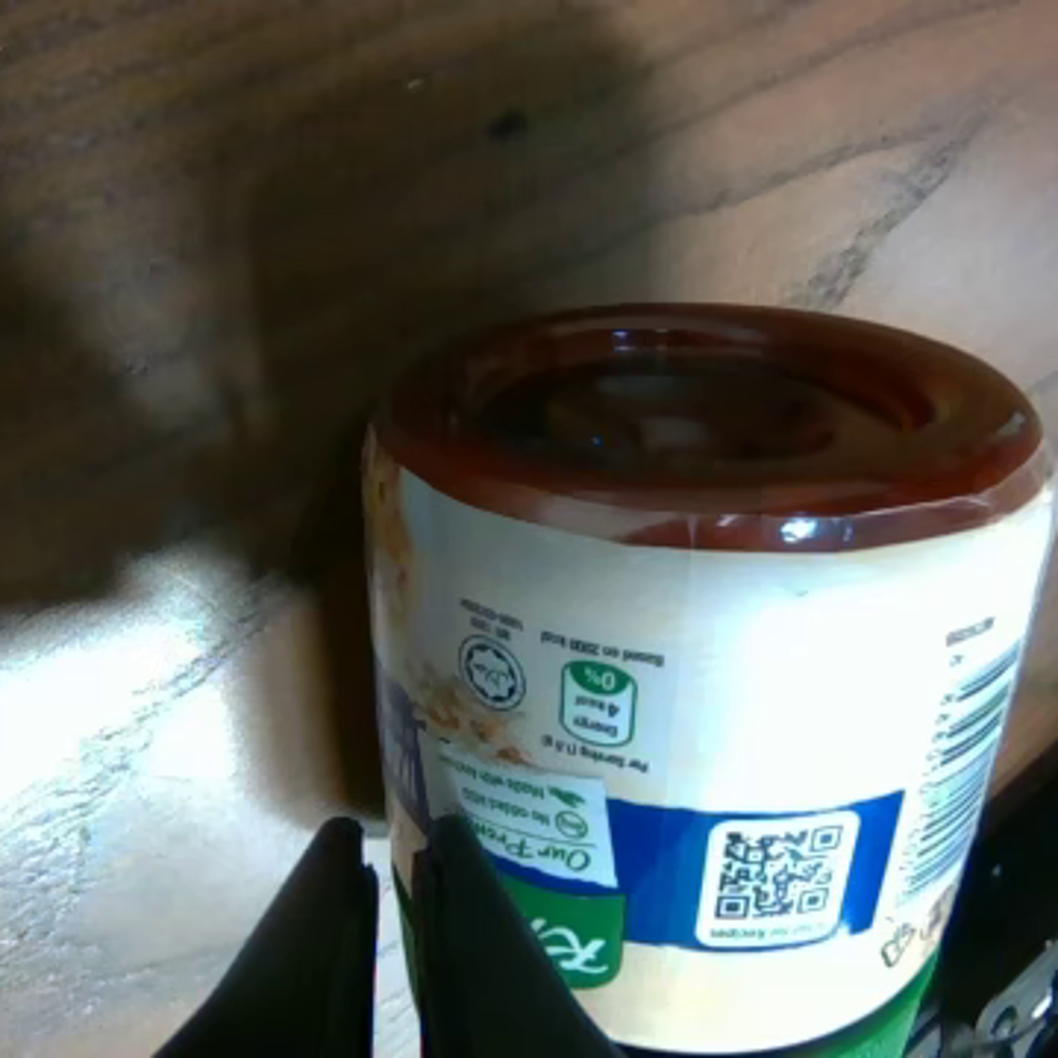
Q: how far away is the square QR code from the camera in this shot
A: ~3.5 inches
Q: Not the length, the width: how wide is the square QR code?
A: ~0.5 inches
